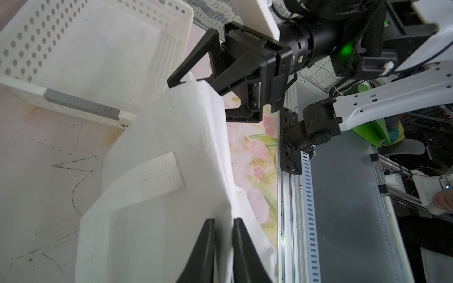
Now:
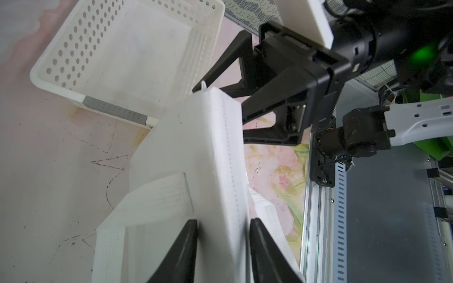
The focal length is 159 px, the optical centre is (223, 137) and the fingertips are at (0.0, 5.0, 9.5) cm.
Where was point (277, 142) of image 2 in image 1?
[242, 119]
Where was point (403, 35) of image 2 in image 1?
[331, 34]
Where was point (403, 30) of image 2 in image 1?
[331, 30]
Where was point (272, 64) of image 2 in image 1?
[234, 54]
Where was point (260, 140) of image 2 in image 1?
[228, 117]
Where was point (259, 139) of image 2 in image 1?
[228, 117]
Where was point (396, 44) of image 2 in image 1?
[327, 41]
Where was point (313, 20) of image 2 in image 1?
[263, 17]
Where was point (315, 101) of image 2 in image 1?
[267, 78]
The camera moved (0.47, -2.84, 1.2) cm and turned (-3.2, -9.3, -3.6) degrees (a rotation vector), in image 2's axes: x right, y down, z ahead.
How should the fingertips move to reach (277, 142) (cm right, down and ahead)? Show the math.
Same point in image 1: (242, 119)
Lens distortion: small, but non-square pixels can throw off triangulation
Depth ≈ 14.3 cm
Right of the camera = (x - centre x) * depth / focal length = (277 - 223) * 14.3 / 159 = 4.9 cm
Down from the camera = (y - centre y) * depth / focal length = (142 - 137) * 14.3 / 159 = 0.4 cm
Offset = (right, down, depth) - fingertips = (4.9, 0.4, 14.3) - (0.0, 5.0, 9.5) = (4.9, -4.6, 4.8) cm
If I closed now, would that point be between the fingertips? no
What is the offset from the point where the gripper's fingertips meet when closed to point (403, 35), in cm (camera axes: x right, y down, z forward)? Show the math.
Same point in image 1: (331, 34)
Lens distortion: small, but non-square pixels can throw off triangulation
Depth ≈ 13.8 cm
Right of the camera ≈ 15.7 cm
Down from the camera ≈ -8.3 cm
Offset = (right, down, depth) - fingertips = (15.7, -8.3, 13.8) - (0.0, 5.0, 9.5) = (15.7, -13.3, 4.3) cm
If I closed now, would that point be between the fingertips? no
